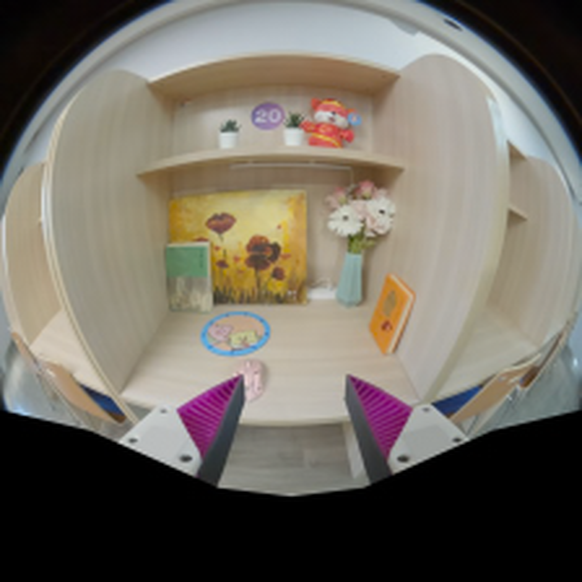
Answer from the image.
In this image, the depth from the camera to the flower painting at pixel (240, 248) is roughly 29.7 inches.
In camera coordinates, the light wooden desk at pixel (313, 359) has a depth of 22.8 inches.
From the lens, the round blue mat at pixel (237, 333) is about 26.2 inches away.
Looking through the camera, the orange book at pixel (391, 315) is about 22.2 inches away.
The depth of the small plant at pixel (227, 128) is 18.8 inches.
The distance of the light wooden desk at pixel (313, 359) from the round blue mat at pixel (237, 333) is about 9.5 inches.
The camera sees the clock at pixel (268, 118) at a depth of 24.1 inches.
